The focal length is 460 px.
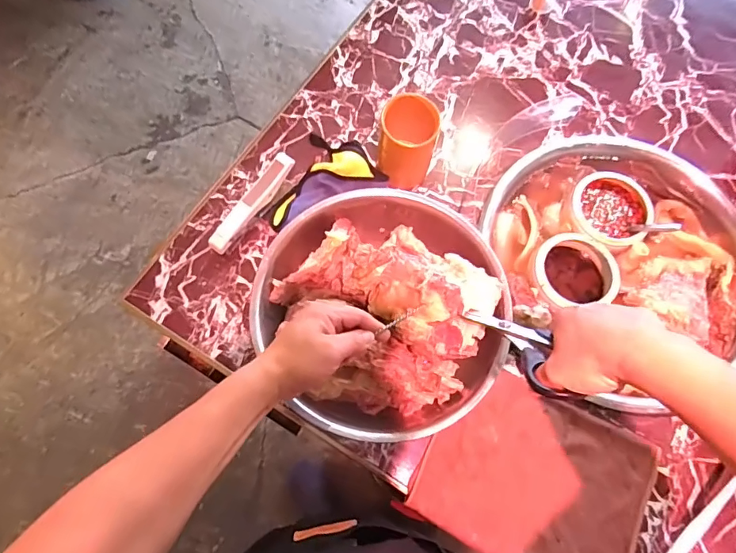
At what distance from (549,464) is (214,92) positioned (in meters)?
1.730

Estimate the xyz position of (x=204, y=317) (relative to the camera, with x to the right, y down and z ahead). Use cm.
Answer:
(-23.7, 5.9, 66.9)

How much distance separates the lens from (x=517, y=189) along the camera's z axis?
74.7 cm

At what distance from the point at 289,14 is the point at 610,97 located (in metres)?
1.534

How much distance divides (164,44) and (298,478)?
171.3 cm

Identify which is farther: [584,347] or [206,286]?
[206,286]

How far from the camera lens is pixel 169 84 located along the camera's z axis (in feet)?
5.876

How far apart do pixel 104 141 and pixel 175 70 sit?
39.3cm

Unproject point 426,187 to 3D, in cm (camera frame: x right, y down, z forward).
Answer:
(9.5, -14.4, 74.5)

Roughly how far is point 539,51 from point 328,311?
2.247 feet

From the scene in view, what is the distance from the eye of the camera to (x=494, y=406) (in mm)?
629

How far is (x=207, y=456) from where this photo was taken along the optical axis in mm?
384

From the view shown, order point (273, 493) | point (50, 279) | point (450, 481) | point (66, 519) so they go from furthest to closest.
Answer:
1. point (50, 279)
2. point (273, 493)
3. point (450, 481)
4. point (66, 519)

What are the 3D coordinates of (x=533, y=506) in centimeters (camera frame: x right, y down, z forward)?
(21.4, 29.7, 59.8)

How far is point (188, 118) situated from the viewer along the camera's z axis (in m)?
1.747

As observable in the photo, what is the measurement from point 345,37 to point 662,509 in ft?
2.904

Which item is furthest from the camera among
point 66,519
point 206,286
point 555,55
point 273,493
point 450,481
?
point 273,493

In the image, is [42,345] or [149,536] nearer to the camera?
[149,536]

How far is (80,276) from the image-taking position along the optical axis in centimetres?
154.0

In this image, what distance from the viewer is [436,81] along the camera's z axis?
814 millimetres

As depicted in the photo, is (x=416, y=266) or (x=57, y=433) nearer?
(x=416, y=266)

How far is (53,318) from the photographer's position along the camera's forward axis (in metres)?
1.478

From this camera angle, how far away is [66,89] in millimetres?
1753
